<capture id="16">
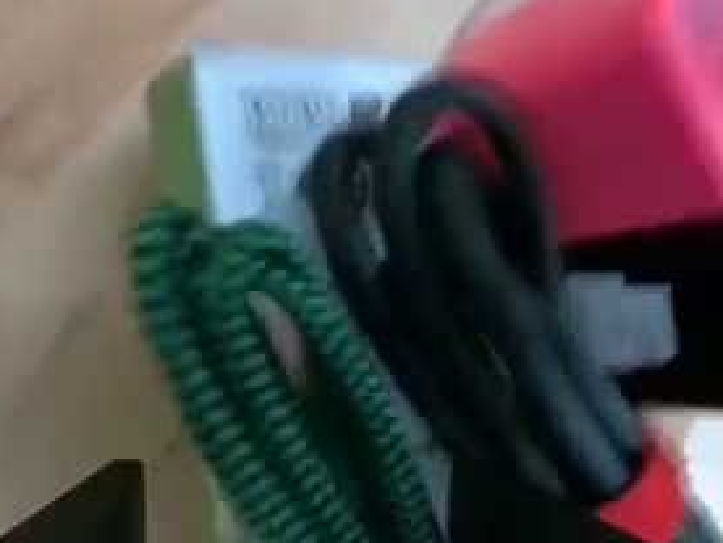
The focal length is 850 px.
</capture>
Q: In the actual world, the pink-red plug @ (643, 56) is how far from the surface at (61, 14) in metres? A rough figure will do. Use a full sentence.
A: The actual distance between the pink-red plug @ (643, 56) and the surface at (61, 14) is close to 0.08 m.
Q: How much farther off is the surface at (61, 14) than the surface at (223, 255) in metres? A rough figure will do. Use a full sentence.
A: Seen from the camera, the surface at (61, 14) lies further off than the surface at (223, 255) by about 0.03 m.
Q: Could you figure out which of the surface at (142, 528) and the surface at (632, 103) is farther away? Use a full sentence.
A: Out of the surface at (142, 528) and the surface at (632, 103), the one further from the camera is the surface at (632, 103).
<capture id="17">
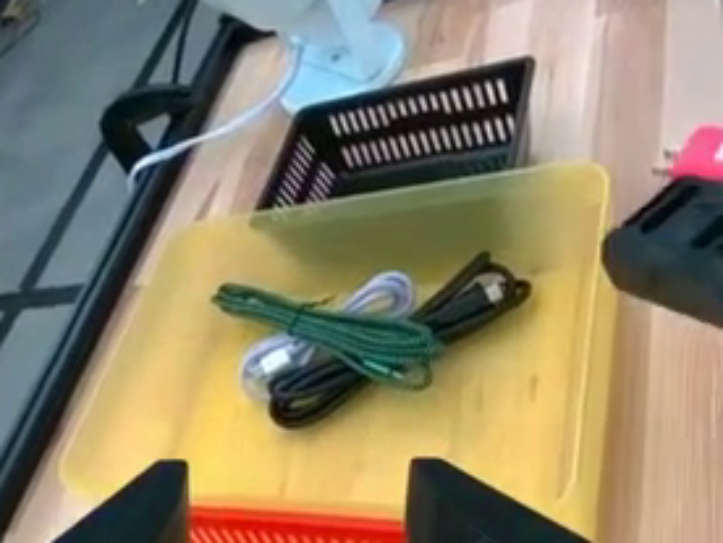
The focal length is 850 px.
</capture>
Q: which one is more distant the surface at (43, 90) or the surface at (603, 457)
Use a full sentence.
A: Looking at the surface at (43, 90) and the surface at (603, 457), the one further back is the surface at (43, 90).
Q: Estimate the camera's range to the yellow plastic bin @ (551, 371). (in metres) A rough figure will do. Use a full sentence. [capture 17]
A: Along the camera's viewing axis, the yellow plastic bin @ (551, 371) is 0.42 m out.
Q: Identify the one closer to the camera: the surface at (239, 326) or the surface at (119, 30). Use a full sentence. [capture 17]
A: The nearer to the camera, of the surface at (239, 326) and the surface at (119, 30), is the surface at (239, 326).
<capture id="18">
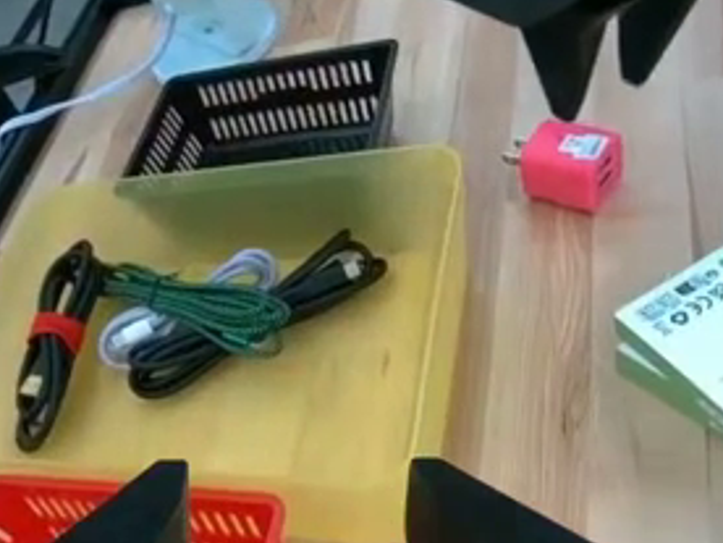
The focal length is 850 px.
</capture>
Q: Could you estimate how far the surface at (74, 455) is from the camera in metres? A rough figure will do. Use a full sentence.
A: The estimated depth of the surface at (74, 455) from the camera is 0.43 m.
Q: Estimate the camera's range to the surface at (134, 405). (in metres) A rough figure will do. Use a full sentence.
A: The camera is separated from the surface at (134, 405) by 0.44 m.
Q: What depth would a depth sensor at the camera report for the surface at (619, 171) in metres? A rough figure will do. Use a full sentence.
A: In this image, the depth of the surface at (619, 171) is roughly 0.46 m.
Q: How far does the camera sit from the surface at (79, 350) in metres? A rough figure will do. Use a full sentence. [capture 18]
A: The depth of the surface at (79, 350) is 0.48 m.
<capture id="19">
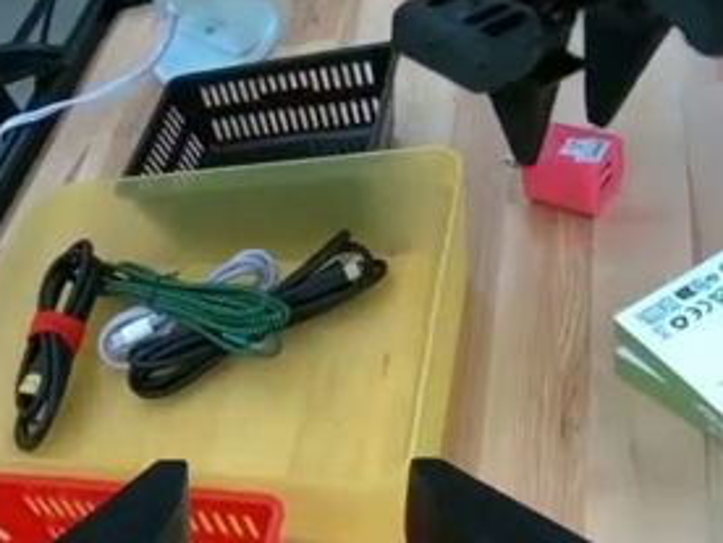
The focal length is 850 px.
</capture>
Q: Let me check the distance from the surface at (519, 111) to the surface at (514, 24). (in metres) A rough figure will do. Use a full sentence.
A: The actual distance between the surface at (519, 111) and the surface at (514, 24) is close to 0.06 m.
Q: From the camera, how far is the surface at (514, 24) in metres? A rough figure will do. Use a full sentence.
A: The camera's distance to the surface at (514, 24) comes out to 0.35 m.
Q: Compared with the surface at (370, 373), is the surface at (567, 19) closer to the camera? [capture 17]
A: No
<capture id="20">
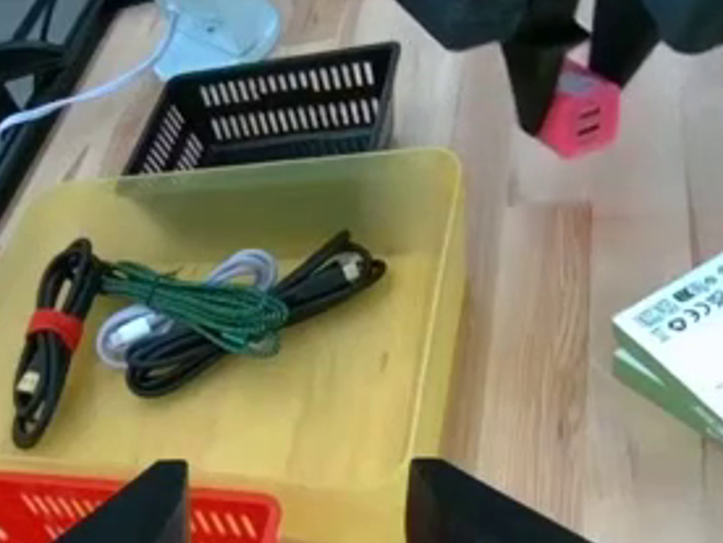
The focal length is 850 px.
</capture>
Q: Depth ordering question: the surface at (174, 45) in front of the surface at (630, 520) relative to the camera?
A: No
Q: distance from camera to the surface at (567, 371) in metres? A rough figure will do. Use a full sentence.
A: The surface at (567, 371) is at a depth of 0.40 m.
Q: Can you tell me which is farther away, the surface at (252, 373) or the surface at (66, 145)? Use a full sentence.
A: In this photo, of the surface at (252, 373) and the surface at (66, 145), the more distant one is the surface at (66, 145).
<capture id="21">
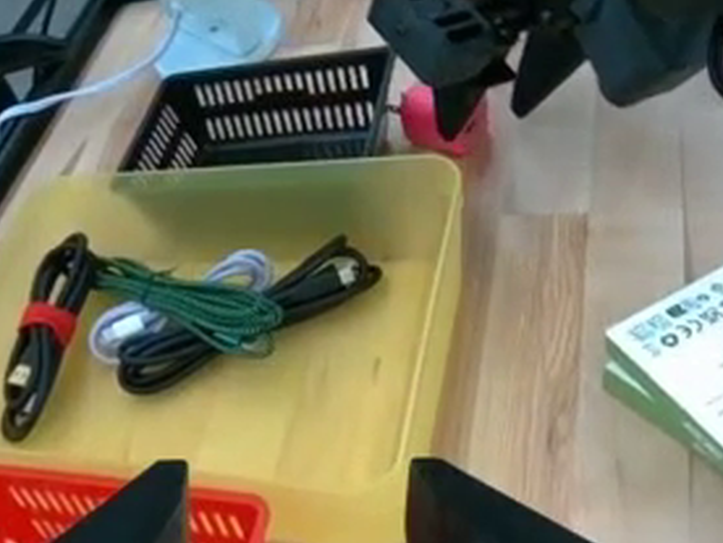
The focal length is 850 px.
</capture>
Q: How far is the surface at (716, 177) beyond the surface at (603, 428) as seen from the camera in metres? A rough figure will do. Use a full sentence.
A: How much farther the surface at (716, 177) is than the surface at (603, 428) from the camera: 0.09 m.
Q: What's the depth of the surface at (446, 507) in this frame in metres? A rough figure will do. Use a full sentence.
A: The surface at (446, 507) has a depth from the camera of 0.09 m.
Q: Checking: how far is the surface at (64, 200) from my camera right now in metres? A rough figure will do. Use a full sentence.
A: The depth of the surface at (64, 200) is 0.49 m.
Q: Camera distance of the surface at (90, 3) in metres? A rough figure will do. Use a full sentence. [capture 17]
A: The distance from the camera to the surface at (90, 3) is 3.52 m.
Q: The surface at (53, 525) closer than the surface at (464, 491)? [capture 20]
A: No
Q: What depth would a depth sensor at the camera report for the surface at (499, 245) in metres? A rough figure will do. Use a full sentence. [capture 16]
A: The depth of the surface at (499, 245) is 0.11 m.
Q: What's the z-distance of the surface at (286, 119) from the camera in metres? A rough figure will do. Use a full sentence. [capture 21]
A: Measured from the camera, the surface at (286, 119) is 0.55 m away.
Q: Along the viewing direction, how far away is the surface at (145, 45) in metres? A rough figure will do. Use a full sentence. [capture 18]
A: The depth of the surface at (145, 45) is 0.70 m.
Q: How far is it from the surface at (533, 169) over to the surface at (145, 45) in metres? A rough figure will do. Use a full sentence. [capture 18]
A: Measured in 3D, the distance from the surface at (533, 169) to the surface at (145, 45) is 0.39 m.
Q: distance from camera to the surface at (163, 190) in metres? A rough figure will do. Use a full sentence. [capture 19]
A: The camera is separated from the surface at (163, 190) by 0.47 m.
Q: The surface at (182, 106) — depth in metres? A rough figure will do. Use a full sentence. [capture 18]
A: Relative to the camera, the surface at (182, 106) sits at a depth of 0.56 m.
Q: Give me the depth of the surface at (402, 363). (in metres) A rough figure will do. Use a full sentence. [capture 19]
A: The depth of the surface at (402, 363) is 0.42 m.
